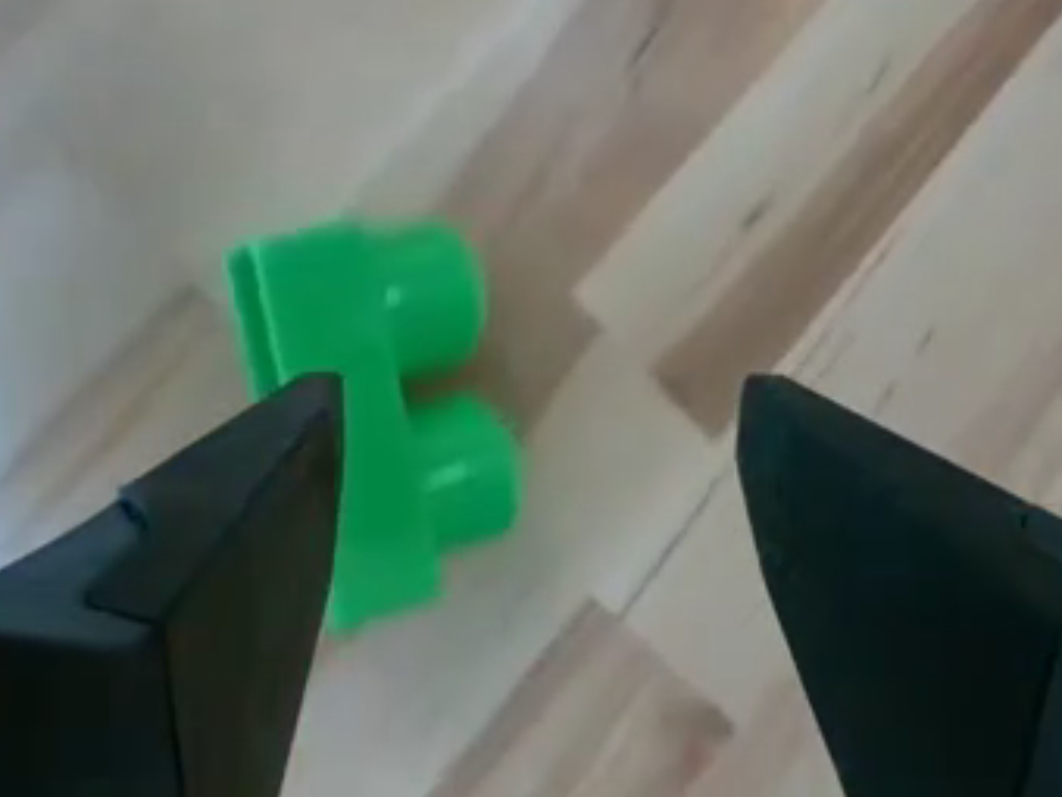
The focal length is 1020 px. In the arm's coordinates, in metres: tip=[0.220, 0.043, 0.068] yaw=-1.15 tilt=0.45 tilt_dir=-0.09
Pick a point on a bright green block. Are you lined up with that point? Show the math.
Bright green block: pixel (357, 298)
Going straight down, the gripper lands at: (434, 375)
Error right in the picture ≈ -0.015 m
Error up in the picture ≈ 0.015 m
Picture right, in the arm's axes = (cos(yaw), sin(yaw)) = (cos(-1.15), sin(-1.15)) = (0.408, -0.913)
Picture up, in the arm's axes = (-sin(yaw), cos(yaw)) = (0.913, 0.408)
Move = error right · picture right + error up · picture up = -0.015 · (0.408, -0.913) + 0.015 · (0.913, 0.408) = (0.008, 0.020) m
Goal = tip + move = (0.220, 0.043) + (0.008, 0.020) = (0.228, 0.063) m
Distance to move = √(0.008² + 0.020²) = 0.022 m
Lined up (within 0.02 m)? 0.022 ≥ 0.02, so no
